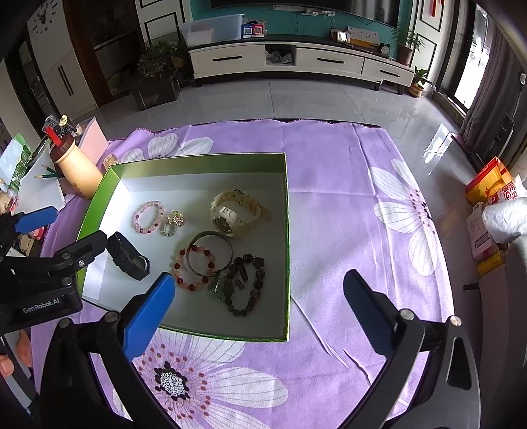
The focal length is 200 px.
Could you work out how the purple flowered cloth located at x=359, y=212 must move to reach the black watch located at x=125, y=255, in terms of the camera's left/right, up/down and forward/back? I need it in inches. 12.1 in to the left / 2.0 in down / 3.2 in back
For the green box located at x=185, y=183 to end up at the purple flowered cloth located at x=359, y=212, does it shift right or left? Right
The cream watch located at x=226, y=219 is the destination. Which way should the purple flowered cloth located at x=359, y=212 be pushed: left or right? Left
